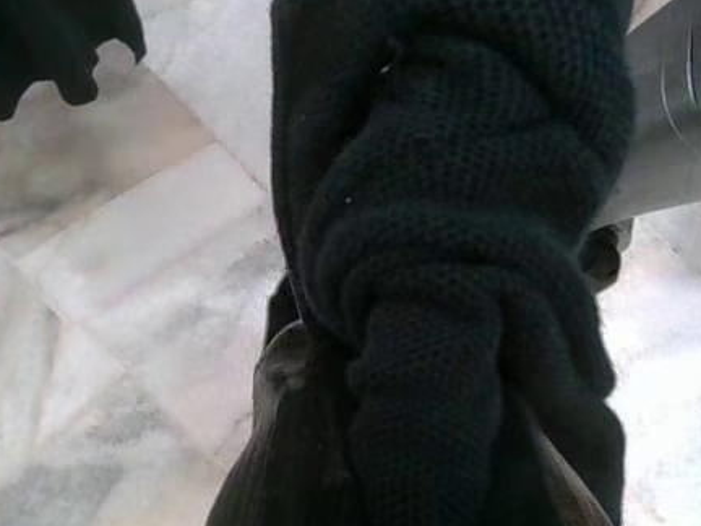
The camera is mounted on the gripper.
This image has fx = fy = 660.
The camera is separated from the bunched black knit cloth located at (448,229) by six centimetres.
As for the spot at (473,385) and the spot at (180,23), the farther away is the spot at (180,23).
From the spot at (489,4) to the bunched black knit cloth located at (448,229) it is two centimetres.
